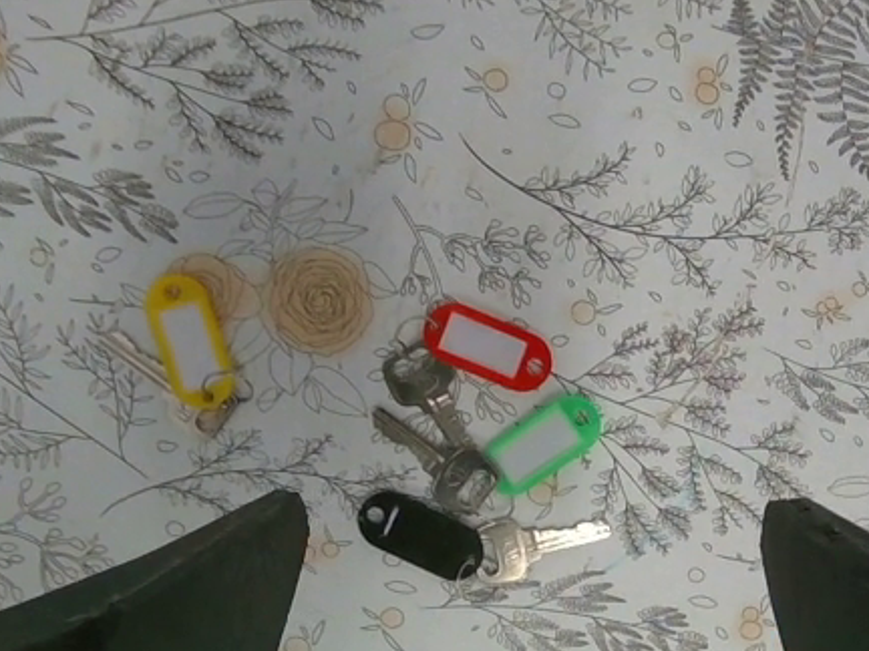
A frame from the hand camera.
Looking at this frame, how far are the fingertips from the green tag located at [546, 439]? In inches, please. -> That's about 5.6in.
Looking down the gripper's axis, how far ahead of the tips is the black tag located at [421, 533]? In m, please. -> About 0.070m.
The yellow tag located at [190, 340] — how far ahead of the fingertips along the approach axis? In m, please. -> 0.116m more.
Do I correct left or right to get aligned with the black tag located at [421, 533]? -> Pretty sure it's left.
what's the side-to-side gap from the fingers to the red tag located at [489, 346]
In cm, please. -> Close to 1.8cm to the left.
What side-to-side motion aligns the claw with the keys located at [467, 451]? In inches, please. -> Roughly 1.0in to the left.
